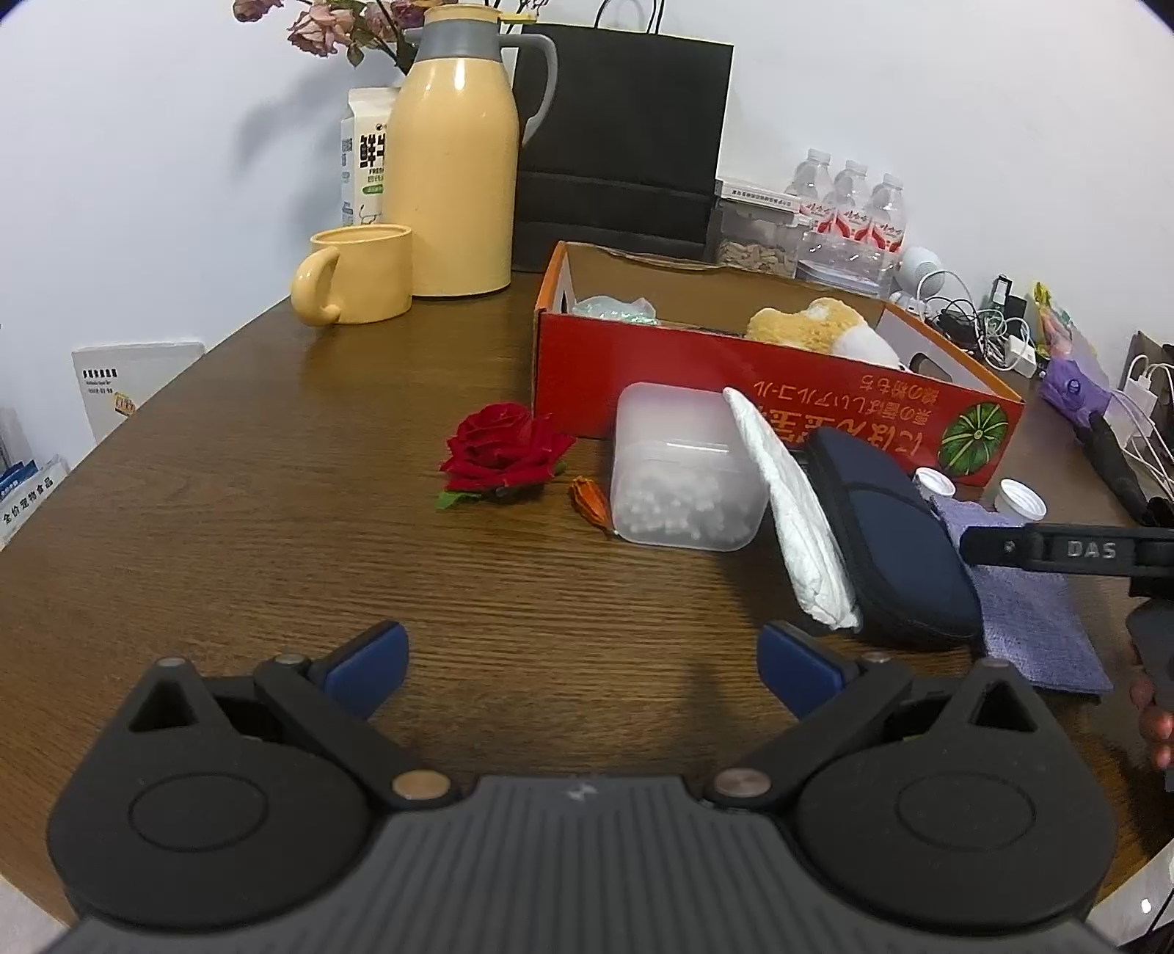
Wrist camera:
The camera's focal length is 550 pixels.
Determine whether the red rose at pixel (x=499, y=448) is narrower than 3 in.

yep

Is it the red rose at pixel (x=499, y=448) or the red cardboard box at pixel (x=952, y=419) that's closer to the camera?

The red rose, it seems.

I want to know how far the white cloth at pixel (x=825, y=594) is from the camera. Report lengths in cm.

Roughly 17.9 cm.

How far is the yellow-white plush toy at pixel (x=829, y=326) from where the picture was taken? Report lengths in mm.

That's 373 mm.

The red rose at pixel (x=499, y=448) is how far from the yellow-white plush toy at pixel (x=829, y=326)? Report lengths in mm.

Close to 282 mm.

